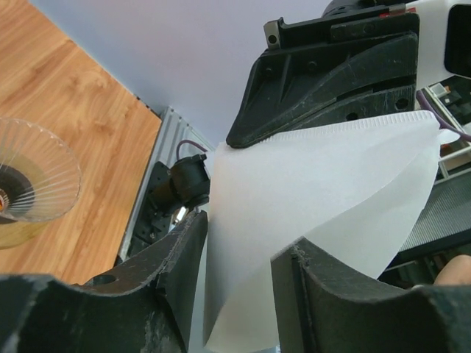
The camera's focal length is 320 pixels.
The distance from the camera to the filter is 302 millimeters.
The side of the gripper that the filter is on is the left.
Distance from the claw tips to the paper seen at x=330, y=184 is estimated at 47 millimeters.
